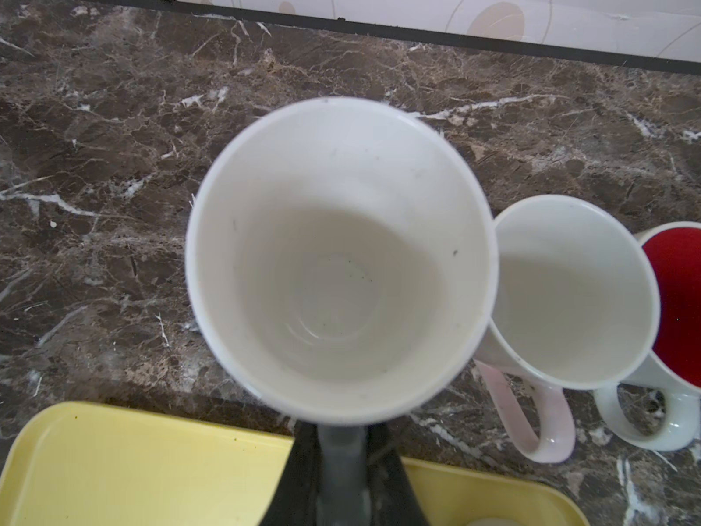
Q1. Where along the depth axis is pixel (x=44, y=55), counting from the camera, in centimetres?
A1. It's about 27.5 centimetres away.

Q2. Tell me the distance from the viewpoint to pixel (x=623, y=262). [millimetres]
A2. Somewhere near 143 millimetres.

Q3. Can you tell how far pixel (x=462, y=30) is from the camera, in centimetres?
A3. About 31.3 centimetres from the camera.

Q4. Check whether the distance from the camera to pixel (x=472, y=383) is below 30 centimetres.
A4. Yes.

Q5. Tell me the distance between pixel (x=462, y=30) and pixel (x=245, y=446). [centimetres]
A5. 41.4 centimetres

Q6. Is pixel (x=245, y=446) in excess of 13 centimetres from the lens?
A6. Yes.

